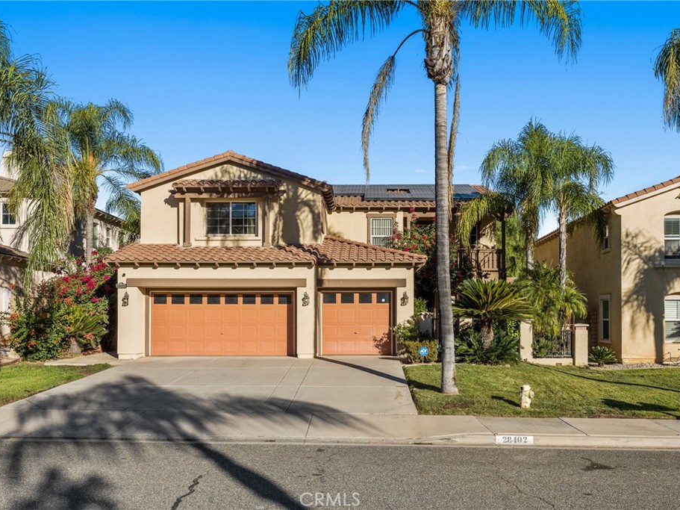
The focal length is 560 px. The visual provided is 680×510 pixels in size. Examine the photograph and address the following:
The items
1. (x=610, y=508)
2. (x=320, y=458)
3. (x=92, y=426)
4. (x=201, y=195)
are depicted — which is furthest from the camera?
(x=201, y=195)

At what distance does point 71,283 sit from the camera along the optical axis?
1986 centimetres

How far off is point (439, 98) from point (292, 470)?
8575mm

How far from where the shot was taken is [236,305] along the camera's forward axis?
62.7 feet

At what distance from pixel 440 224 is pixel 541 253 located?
20964 millimetres

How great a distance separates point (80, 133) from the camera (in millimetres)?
22373

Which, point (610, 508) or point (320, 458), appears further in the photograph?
point (320, 458)

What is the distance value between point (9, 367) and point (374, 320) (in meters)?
11.1

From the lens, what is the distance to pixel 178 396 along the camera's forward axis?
1230 centimetres

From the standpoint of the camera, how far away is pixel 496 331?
56.7 feet

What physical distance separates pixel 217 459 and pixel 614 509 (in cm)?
508

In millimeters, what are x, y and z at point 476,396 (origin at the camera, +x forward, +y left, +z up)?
(11912, -2897, -3008)

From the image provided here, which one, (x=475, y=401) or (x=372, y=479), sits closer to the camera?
(x=372, y=479)

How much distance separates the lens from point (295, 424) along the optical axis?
990cm

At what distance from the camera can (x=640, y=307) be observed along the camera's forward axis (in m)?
20.1

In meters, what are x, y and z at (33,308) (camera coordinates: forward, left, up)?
(18.06, 9.90, -1.71)

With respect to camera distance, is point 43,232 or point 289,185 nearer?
point 43,232

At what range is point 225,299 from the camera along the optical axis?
19107mm

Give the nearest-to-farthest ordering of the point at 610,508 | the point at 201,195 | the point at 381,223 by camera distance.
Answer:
the point at 610,508 < the point at 201,195 < the point at 381,223

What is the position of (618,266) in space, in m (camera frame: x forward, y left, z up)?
(20.42, -10.11, -0.41)

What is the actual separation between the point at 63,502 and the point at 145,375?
29.1 ft

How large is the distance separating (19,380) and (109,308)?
715 cm

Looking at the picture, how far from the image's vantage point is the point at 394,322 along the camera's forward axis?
19.2m
